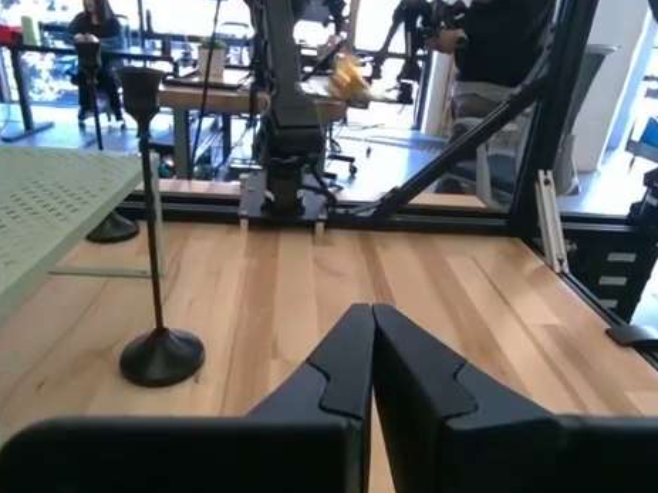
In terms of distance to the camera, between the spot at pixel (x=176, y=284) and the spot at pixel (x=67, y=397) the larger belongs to the spot at pixel (x=176, y=284).
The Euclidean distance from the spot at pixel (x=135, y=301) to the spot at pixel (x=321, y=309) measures 20.0 cm.
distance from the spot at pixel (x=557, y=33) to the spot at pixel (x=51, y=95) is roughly 391.8 cm
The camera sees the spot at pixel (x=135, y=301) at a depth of 49.2 cm.
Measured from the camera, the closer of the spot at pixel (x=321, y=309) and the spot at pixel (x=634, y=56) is the spot at pixel (x=321, y=309).
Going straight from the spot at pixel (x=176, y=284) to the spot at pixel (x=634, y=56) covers 449.2 cm.
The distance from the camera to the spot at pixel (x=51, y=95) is 354.3 cm.
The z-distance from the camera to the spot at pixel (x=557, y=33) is 62.0 cm.
